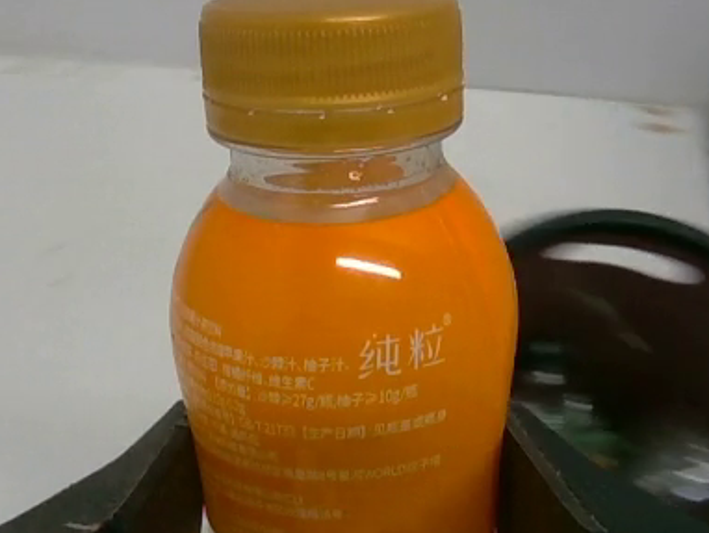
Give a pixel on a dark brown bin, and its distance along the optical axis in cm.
(695, 409), 35.6 cm
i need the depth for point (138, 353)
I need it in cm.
53.8
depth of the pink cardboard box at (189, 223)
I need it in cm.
Not in this picture.
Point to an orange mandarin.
Not in frame.
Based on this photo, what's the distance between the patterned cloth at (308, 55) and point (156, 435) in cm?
Not in frame.
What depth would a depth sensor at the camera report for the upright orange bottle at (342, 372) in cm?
10.1
